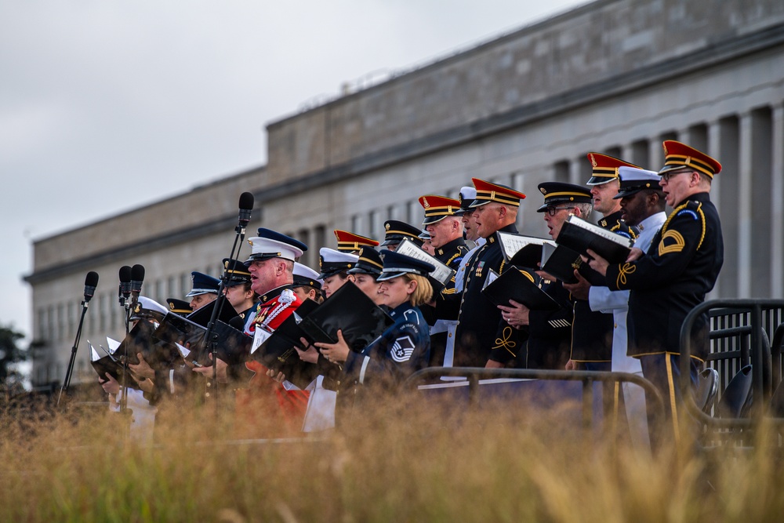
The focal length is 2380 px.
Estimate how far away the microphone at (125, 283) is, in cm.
1857.7
